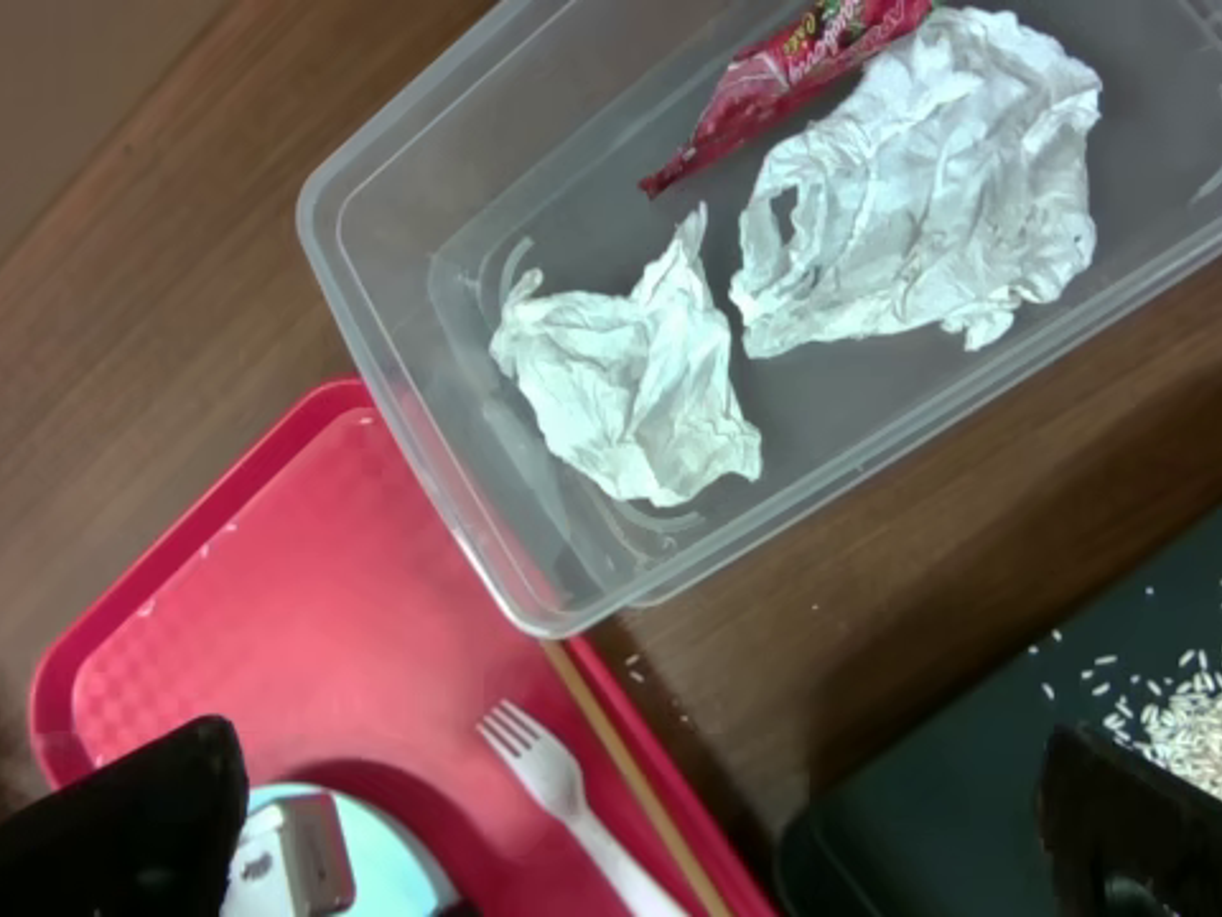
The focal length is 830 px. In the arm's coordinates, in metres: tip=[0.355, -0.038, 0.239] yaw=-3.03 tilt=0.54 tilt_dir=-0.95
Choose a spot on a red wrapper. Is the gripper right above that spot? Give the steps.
Red wrapper: at (836, 36)
Spot straight below the gripper: (815, 568)
Offset right in the image ~ 0.009 m
Offset up in the image ~ 0.201 m
Image right, in the arm's axes = (cos(yaw), sin(yaw)) = (cos(-3.03), sin(-3.03)) = (-0.994, -0.111)
Image up, in the arm's axes = (-sin(yaw), cos(yaw)) = (0.111, -0.994)
Move = offset right * image right + offset up * image up = 0.009 * (-0.994, -0.111) + 0.201 * (0.111, -0.994) = (0.013, -0.201) m
Goal = tip + move = (0.355, -0.038) + (0.013, -0.201) = (0.368, -0.239) m
Length of the move = sqrt(0.013**2 + (-0.201)**2) = 0.201 m
Lined up (within 0.02 m)? 0.201 >= 0.02, so no
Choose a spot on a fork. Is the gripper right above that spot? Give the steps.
Fork: at (535, 755)
Spot straight below the gripper: (815, 568)
Offset right in the image ~ -0.120 m
Offset up in the image ~ -0.086 m
Image right, in the arm's axes = (cos(yaw), sin(yaw)) = (cos(-3.03), sin(-3.03)) = (-0.994, -0.111)
Image up, in the arm's axes = (-sin(yaw), cos(yaw)) = (0.111, -0.994)
Move = offset right * image right + offset up * image up = -0.120 * (-0.994, -0.111) + (-0.086) * (0.111, -0.994) = (0.110, 0.099) m
Goal = tip + move = (0.355, -0.038) + (0.110, 0.099) = (0.465, 0.061) m
Length of the move = sqrt(0.110**2 + 0.099**2) = 0.148 m
Lined up (within 0.02 m)? 0.148 >= 0.02, so no
